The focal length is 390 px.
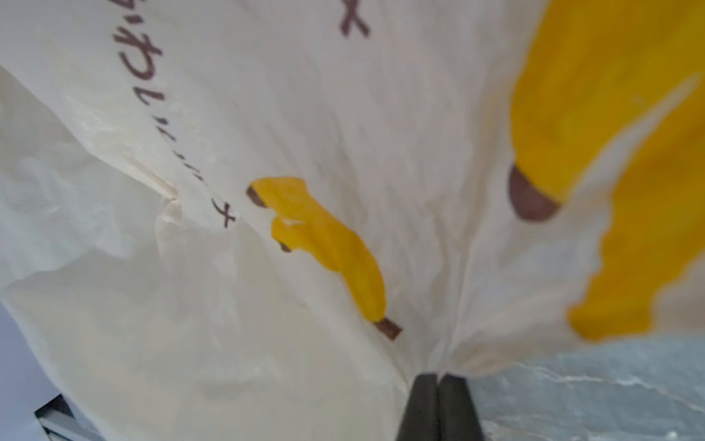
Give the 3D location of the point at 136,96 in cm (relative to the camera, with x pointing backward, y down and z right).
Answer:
(-14.5, -4.0, -7.1)

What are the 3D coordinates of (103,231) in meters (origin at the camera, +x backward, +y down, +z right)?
(-0.210, 0.003, -0.112)

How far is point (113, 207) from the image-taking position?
0.648 feet

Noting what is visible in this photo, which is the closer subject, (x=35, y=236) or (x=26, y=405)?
(x=35, y=236)

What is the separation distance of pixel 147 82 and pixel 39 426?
1.411 ft

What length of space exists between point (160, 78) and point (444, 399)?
0.12 meters

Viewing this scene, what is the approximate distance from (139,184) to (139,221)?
20 mm

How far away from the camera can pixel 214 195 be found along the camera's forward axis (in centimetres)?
15.5

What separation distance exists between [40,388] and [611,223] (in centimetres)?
49.1

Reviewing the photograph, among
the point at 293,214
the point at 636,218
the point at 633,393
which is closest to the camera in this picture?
the point at 636,218

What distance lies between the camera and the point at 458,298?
0.382 feet

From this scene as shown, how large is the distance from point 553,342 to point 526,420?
0.04 metres

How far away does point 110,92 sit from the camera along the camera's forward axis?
0.15 metres

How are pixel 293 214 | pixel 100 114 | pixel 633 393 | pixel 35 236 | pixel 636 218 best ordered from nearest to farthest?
pixel 636 218
pixel 633 393
pixel 293 214
pixel 100 114
pixel 35 236

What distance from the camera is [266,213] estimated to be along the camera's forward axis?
5.67 inches

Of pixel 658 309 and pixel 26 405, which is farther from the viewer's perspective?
pixel 26 405

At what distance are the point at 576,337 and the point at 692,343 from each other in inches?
1.08

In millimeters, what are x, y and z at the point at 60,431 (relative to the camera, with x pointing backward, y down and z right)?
(-428, 170, -249)

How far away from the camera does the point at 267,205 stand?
142 mm

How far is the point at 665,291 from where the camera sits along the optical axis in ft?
0.28

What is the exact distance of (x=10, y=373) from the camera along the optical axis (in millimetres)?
404

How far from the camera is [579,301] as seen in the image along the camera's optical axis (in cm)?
9.7

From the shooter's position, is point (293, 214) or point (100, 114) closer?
point (293, 214)
